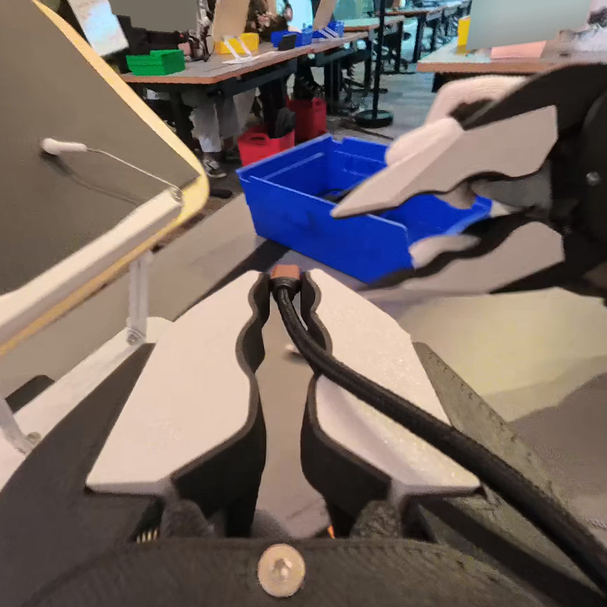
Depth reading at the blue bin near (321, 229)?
0.489 metres
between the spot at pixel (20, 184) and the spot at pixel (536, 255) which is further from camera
the spot at pixel (20, 184)
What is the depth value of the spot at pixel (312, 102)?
3.296 metres
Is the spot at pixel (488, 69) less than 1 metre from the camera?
no
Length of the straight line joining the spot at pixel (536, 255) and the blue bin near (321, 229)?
0.320 metres
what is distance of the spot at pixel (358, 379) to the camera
0.080 metres
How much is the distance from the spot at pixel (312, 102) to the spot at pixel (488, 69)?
2.097 metres
